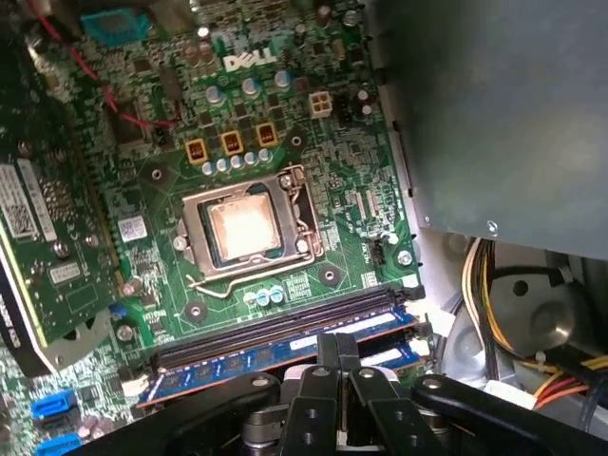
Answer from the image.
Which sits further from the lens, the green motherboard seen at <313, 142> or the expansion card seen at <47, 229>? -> The green motherboard.
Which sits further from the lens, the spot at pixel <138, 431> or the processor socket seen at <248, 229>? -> The processor socket seen at <248, 229>.
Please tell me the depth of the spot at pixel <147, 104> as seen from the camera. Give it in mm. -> 191 mm.
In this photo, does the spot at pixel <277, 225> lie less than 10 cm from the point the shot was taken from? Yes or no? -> No.
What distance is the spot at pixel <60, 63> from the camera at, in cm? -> 18.5 cm.
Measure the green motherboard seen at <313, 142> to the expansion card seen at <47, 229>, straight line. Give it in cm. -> 12.7 cm.
